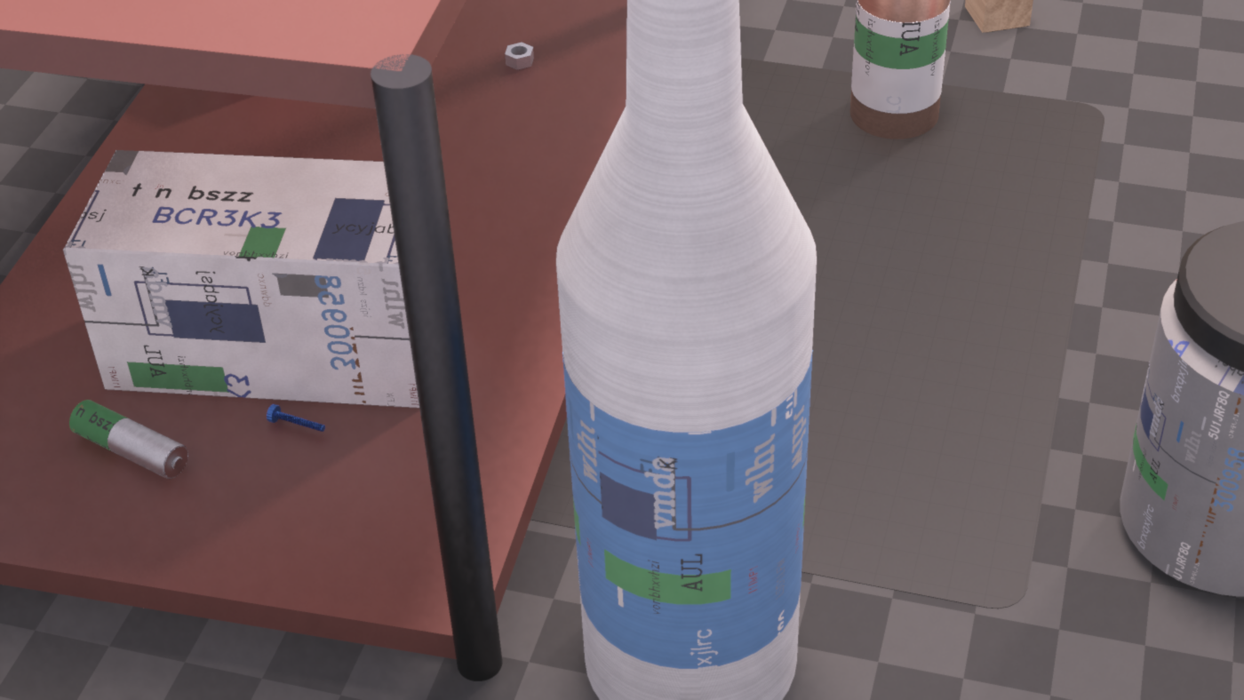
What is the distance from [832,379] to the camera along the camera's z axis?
0.78m

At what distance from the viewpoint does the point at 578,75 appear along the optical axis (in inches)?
36.35

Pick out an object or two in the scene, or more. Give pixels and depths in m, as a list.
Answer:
- bolt [277,415]: 0.745 m
- battery [129,439]: 0.725 m

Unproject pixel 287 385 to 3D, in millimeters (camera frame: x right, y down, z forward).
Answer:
(-134, 14, 751)

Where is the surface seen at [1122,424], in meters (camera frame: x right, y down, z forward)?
(0.201, 0.030, 0.752)

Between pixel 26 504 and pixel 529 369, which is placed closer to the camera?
pixel 26 504

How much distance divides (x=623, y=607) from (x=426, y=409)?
9.4cm

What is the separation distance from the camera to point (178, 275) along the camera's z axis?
0.72 metres

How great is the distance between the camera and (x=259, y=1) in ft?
1.74

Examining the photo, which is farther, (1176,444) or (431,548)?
(431,548)

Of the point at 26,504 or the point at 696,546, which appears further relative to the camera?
the point at 26,504

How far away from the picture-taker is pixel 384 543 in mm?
699

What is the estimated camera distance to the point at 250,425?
74.8 centimetres

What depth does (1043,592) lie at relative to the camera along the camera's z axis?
0.69 metres

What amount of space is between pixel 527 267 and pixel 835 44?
24.1cm

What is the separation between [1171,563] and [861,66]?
12.00 inches

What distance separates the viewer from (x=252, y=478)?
72.6 centimetres

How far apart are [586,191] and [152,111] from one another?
17.43 inches
